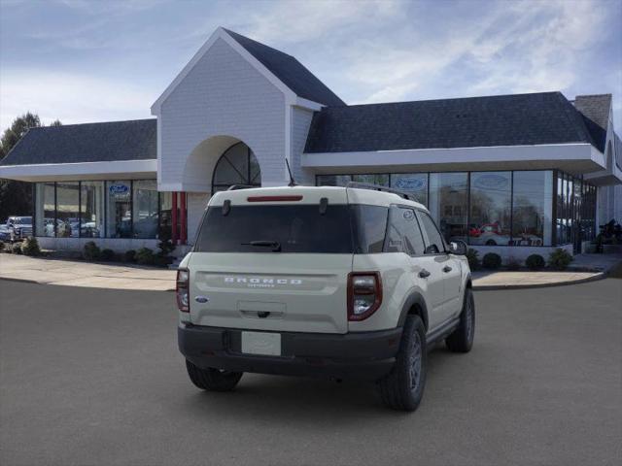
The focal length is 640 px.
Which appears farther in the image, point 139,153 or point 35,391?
point 139,153

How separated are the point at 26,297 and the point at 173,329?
6.56m

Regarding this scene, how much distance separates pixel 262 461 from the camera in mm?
4559

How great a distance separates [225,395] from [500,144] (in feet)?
52.9

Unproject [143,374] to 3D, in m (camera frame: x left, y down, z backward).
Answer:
(1.89, 1.60, -7.21)

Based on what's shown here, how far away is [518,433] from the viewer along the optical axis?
5141mm

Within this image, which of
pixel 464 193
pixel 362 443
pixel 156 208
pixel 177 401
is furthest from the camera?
pixel 156 208

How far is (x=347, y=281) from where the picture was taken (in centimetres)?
523

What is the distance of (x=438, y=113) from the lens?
864 inches

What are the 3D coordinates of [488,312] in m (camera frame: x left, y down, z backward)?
(-3.33, 1.49, -12.01)

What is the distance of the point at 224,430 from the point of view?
525 cm

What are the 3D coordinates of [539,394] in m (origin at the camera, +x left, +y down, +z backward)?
(-2.25, 1.59, -6.29)

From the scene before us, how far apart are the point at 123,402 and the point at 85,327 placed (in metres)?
4.84

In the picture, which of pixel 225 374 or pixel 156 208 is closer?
pixel 225 374

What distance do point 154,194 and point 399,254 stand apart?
2242 cm

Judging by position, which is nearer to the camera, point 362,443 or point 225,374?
point 362,443

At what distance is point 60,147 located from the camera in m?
28.8

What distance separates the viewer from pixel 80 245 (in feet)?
92.7

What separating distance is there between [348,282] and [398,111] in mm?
18235

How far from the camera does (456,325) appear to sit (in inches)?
307

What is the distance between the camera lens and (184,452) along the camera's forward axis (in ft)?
15.6

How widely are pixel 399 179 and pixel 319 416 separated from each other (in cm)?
1821

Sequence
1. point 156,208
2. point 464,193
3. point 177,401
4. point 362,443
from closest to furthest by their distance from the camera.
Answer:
point 362,443
point 177,401
point 464,193
point 156,208
